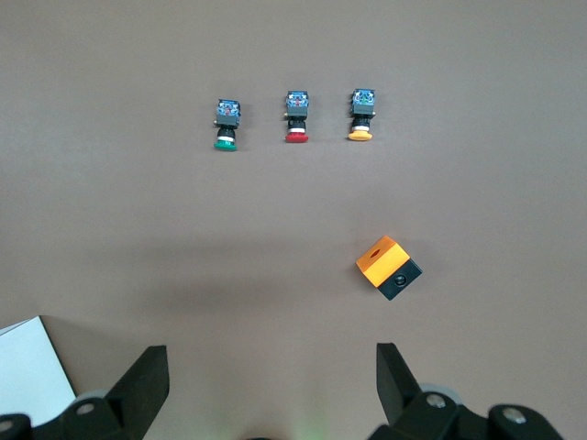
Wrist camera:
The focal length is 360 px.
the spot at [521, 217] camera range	61.9 cm.
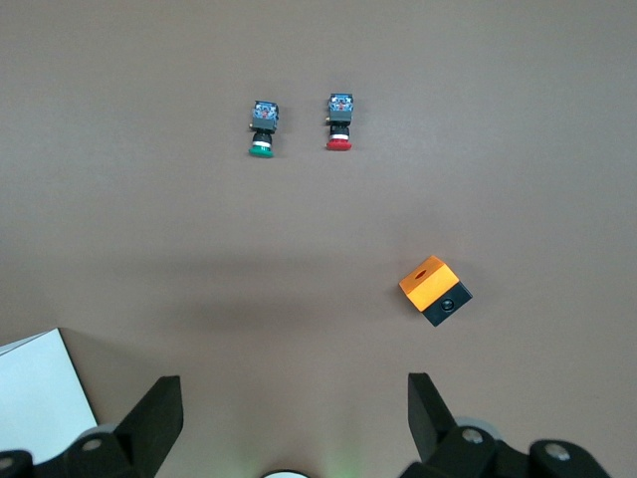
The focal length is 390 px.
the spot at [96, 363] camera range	66.9 cm.
